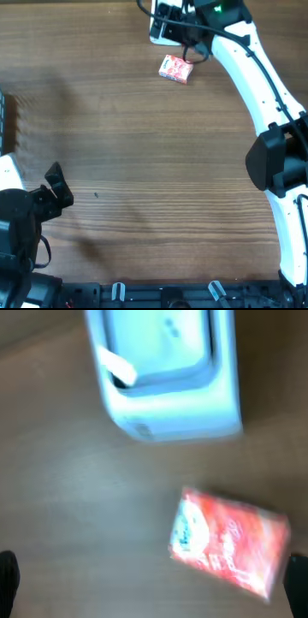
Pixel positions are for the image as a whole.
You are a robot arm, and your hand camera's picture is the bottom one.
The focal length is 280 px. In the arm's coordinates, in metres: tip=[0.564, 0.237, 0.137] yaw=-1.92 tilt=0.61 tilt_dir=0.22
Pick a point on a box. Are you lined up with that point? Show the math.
Box: at (231, 541)
Going straight down, the gripper lands at: (207, 522)
Offset right in the image ~ 0.017 m
Offset up in the image ~ -0.012 m
Image right, in the arm's axes = (cos(yaw), sin(yaw)) = (cos(-1.92), sin(-1.92)) = (-0.342, -0.940)
Image up, in the arm's axes = (-sin(yaw), cos(yaw)) = (0.940, -0.342)
Move = offset right * image right + offset up * image up = 0.017 * (-0.342, -0.940) + (-0.012) * (0.940, -0.342) = (-0.017, -0.012) m
New position = tip + move = (0.564, 0.237) + (-0.017, -0.012) = (0.547, 0.225) m
Distance to move = sqrt((-0.017)**2 + (-0.012)**2) = 0.021 m
Lined up (within 0.02 m)? 0.021 >= 0.02, so no
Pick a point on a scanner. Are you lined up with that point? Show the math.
Scanner: at (163, 377)
Going straight down, the gripper lands at: (207, 522)
Offset right in the image ~ -0.023 m
Offset up in the image ~ 0.097 m
Image right, in the arm's axes = (cos(yaw), sin(yaw)) = (cos(-1.92), sin(-1.92)) = (-0.342, -0.940)
Image up, in the arm's axes = (-sin(yaw), cos(yaw)) = (0.940, -0.342)
Move = offset right * image right + offset up * image up = -0.023 * (-0.342, -0.940) + 0.097 * (0.940, -0.342) = (0.099, -0.012) m
New position = tip + move = (0.564, 0.237) + (0.099, -0.012) = (0.663, 0.225) m
Distance to move = sqrt(0.099**2 + (-0.012)**2) = 0.100 m
Lined up (within 0.02 m)? 0.100 >= 0.02, so no
